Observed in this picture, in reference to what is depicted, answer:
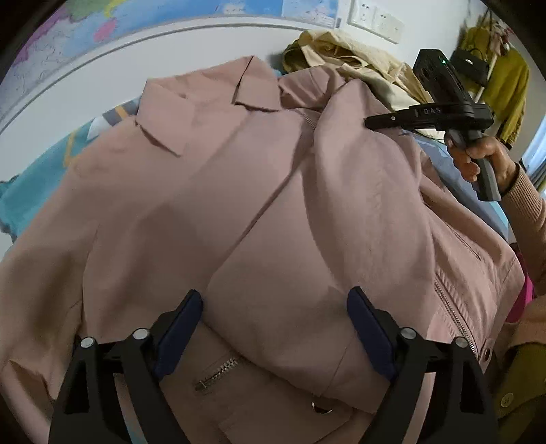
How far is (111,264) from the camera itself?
0.118m

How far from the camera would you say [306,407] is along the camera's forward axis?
92mm

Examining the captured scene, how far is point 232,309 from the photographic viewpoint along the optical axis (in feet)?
0.390

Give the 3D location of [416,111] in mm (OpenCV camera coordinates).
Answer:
(156, -133, 164)

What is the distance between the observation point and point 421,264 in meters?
0.124

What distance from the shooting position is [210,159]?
0.639 ft

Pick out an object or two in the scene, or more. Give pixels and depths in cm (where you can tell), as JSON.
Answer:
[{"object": "large dusty-pink jacket", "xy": [246, 205], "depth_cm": 16.7}, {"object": "rack", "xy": [482, 92]}]

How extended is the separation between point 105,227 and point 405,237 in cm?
23.7

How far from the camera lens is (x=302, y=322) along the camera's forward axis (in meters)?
0.111

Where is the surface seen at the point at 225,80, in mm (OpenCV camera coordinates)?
(-75, -231, 254)

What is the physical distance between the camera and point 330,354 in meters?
0.096

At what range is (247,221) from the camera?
0.160 metres

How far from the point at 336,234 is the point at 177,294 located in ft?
0.375

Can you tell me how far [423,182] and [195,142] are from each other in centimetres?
26.2

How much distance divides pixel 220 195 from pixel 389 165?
0.158 m

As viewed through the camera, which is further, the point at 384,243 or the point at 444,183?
the point at 444,183

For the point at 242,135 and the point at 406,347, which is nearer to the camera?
the point at 406,347

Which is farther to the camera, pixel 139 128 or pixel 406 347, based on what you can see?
pixel 139 128
